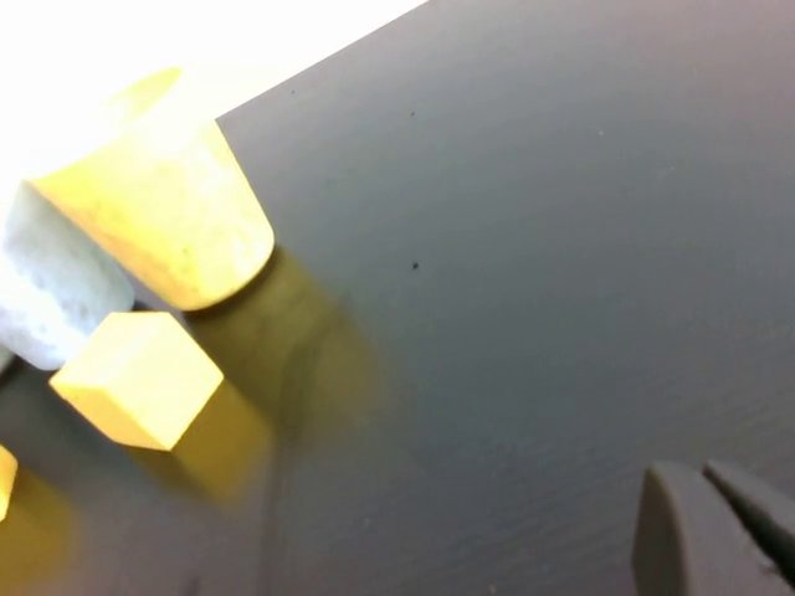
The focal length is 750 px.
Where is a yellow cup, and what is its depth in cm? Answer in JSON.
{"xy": [144, 173], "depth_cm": 24.7}
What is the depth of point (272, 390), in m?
0.237
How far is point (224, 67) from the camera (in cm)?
47.3
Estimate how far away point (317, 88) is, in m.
0.416
